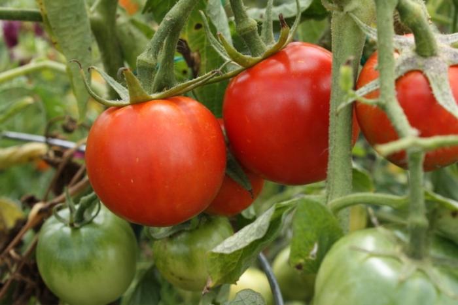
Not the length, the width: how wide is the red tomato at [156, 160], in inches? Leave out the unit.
2.6

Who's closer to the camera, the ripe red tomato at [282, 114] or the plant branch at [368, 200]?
plant branch

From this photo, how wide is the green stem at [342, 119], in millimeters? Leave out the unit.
10

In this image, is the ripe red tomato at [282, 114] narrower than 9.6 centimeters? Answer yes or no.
Yes.

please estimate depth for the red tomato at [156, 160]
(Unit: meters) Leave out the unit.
0.426

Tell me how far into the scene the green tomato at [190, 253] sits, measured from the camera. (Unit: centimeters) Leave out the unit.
53.0

